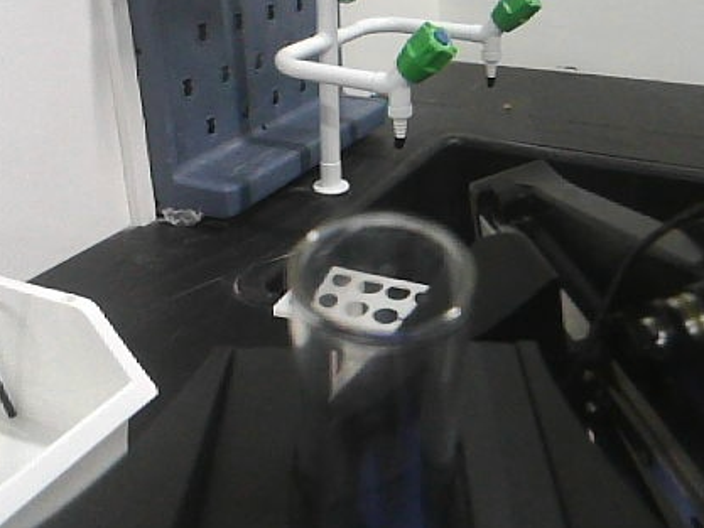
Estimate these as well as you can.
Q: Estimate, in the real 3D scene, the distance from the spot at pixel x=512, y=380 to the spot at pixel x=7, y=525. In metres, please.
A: ~0.462m
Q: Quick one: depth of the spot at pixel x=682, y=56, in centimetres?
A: ~142.4cm
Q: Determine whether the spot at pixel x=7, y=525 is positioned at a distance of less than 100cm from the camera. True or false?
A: true
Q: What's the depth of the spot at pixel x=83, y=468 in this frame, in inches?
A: ~21.6in
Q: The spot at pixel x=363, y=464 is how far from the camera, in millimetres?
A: ~90mm
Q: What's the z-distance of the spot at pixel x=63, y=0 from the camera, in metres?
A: ~0.798m
